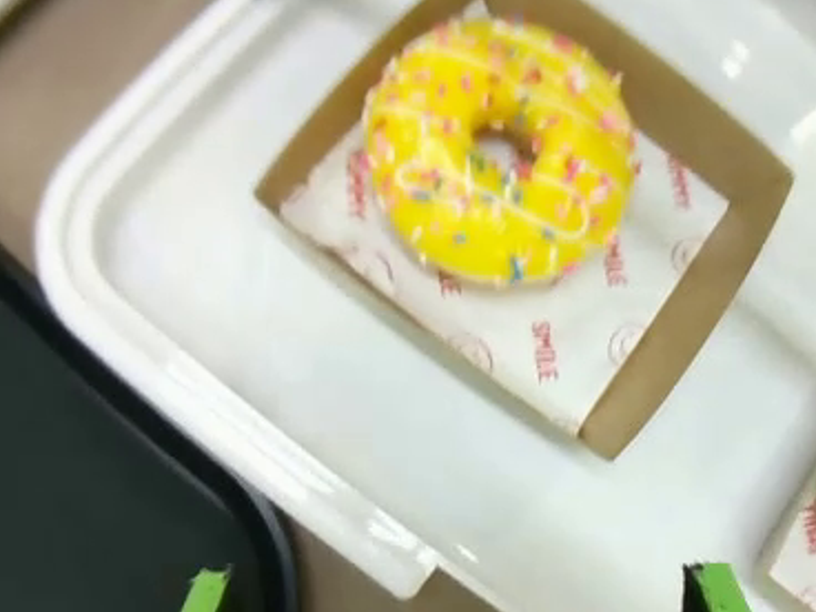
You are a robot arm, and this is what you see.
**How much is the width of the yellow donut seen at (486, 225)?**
Roughly 8.9 cm.

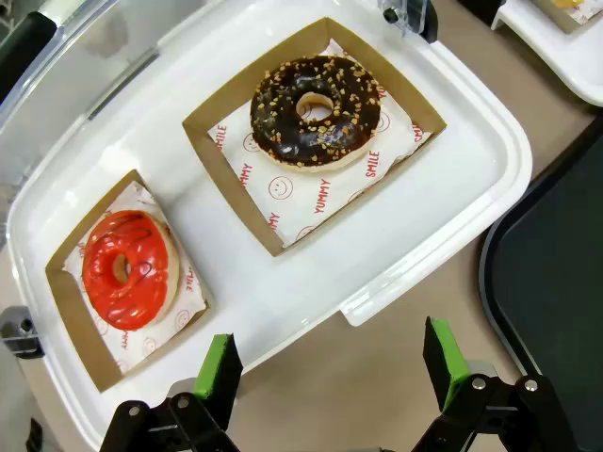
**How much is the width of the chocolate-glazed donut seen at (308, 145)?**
Roughly 8.9 cm.

